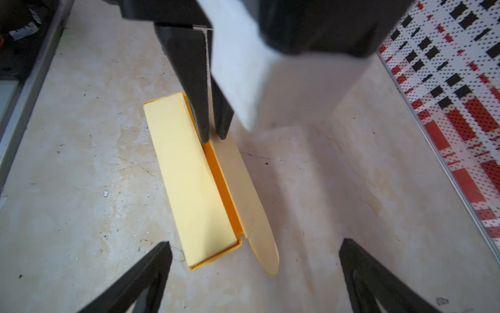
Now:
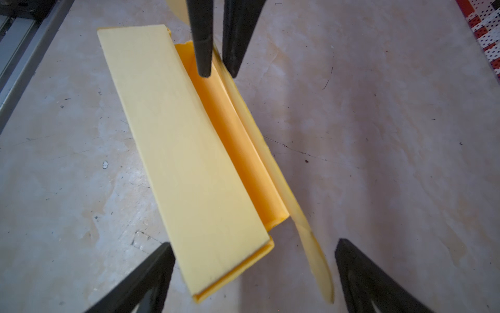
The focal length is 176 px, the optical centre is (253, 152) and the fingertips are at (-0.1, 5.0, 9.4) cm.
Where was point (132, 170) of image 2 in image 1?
[129, 194]
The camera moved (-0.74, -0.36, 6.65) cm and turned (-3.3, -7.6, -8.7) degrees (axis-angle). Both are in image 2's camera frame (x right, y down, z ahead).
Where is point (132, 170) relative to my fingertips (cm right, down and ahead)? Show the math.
In image 1: (129, 194)
Lens distortion: small
Without the rotation = (129, 194) rotated by (3.3, 7.6, 8.7) degrees = (158, 165)
Shift in x = 158 - 132 = 26 px
Pixels from centre = 158 - 253 = -95 px
Depth = (focal length · move right - pixels from centre · move ahead) / shift = (176 · (-0.74) - (-95) · 6.65) / 26 = (-130.24 - (-631.75)) / 26 = 501.51 / 26 = 19.3 cm
Right of the camera = (x - centre x) · depth / focal length = (132 - 253) · 19.3 / 176 = -13.3 cm
Down from the camera = (y - centre y) · depth / focal length = (170 - 152) · 19.3 / 176 = 2.0 cm
Offset = (right, down, depth) - fingertips = (-13.3, 2.0, 19.3) - (-0.1, 5.0, 9.4) = (-13.2, -3.0, 9.9) cm
Between the fingers? no
